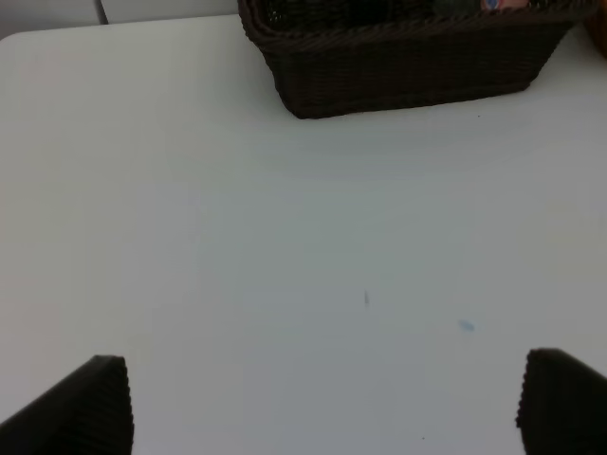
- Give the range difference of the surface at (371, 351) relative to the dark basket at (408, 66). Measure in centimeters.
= -9.0
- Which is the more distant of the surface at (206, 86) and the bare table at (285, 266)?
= surface at (206, 86)
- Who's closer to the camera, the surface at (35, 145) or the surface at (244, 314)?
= surface at (244, 314)
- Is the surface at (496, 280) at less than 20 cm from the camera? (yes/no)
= No.
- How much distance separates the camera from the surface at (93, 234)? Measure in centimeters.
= 46.6
